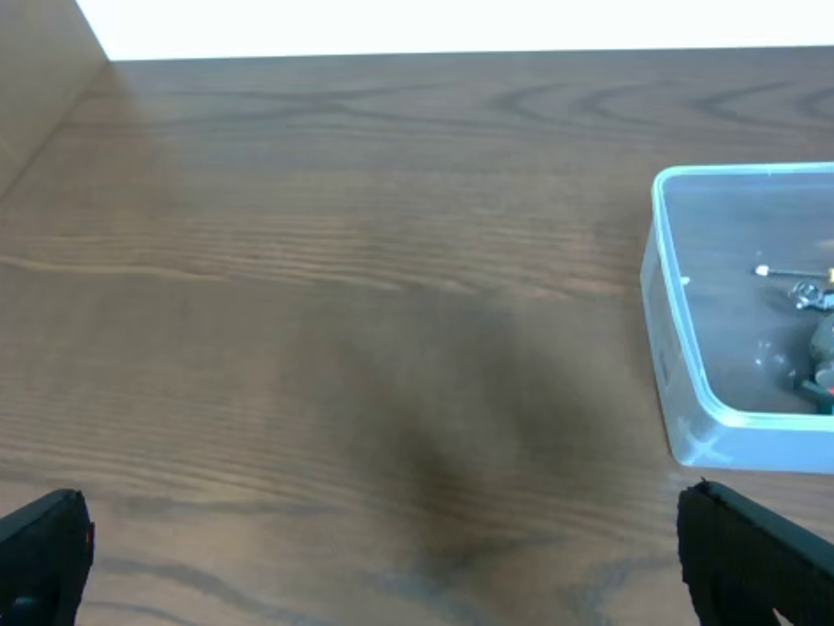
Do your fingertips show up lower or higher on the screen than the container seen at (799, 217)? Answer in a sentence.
The fingertips are lower in the shot.
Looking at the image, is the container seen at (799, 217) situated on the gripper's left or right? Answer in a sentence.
The container seen at (799, 217) is positioned to the gripper's right.
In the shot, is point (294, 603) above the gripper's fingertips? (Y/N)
N.
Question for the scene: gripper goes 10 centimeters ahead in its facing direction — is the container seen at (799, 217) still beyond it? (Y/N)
Y
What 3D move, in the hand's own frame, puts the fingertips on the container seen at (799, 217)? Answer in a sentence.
The TCP reaches the container seen at (799, 217) after a tool-frame translation of 27.9 centimeters to the right, 4.4 centimeters down and 31.8 centimeters forward.
